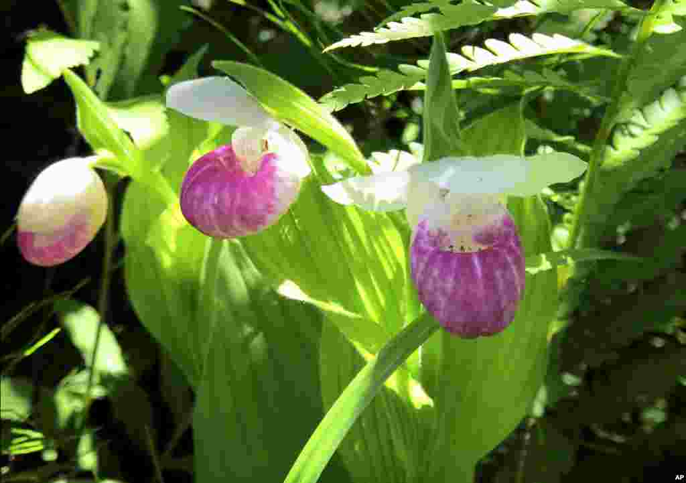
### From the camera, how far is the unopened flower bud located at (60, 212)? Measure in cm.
42.1

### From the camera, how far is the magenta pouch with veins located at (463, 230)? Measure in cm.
35.2

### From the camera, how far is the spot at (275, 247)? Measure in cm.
40.6

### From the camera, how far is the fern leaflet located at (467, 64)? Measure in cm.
33.6

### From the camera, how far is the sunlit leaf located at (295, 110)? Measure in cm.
36.6

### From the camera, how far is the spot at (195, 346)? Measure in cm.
46.0

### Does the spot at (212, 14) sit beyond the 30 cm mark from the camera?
yep

